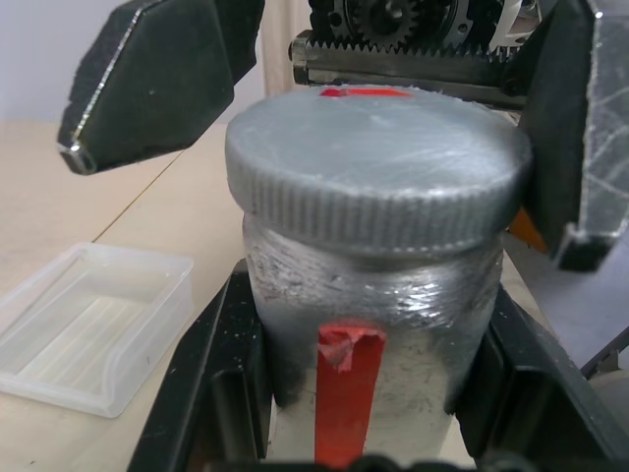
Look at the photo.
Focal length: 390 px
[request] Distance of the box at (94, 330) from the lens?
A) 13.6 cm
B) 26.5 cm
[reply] B
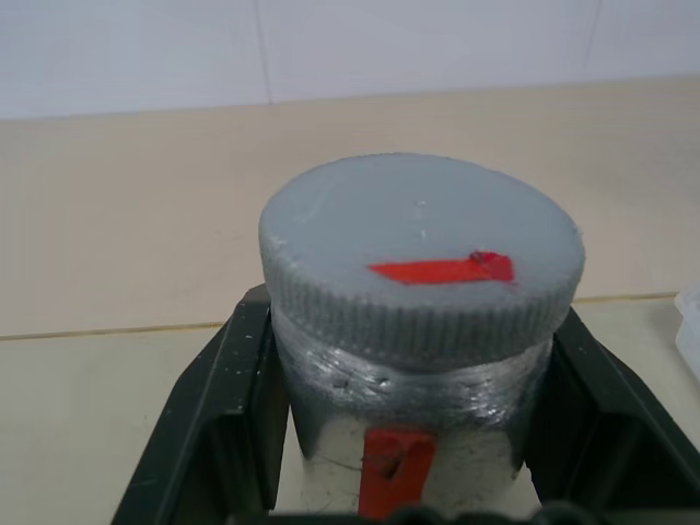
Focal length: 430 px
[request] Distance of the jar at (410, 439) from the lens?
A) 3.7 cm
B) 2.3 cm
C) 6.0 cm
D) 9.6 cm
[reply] C
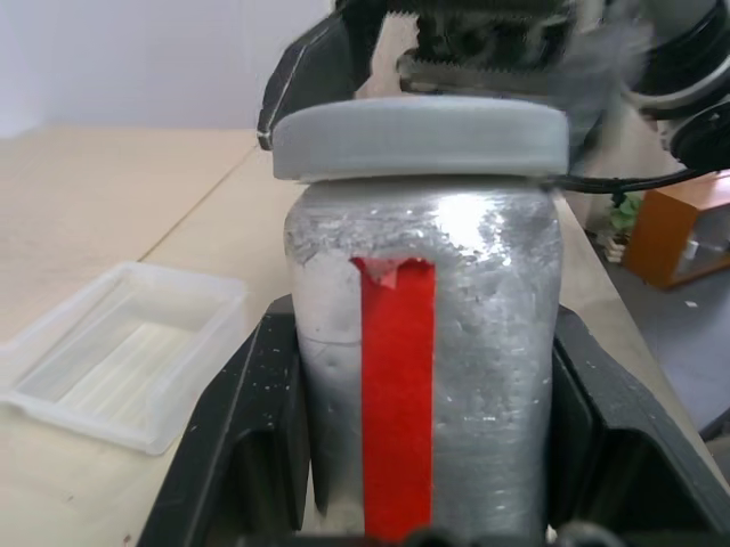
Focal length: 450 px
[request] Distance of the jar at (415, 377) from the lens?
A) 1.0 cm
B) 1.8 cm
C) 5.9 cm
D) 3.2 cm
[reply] C
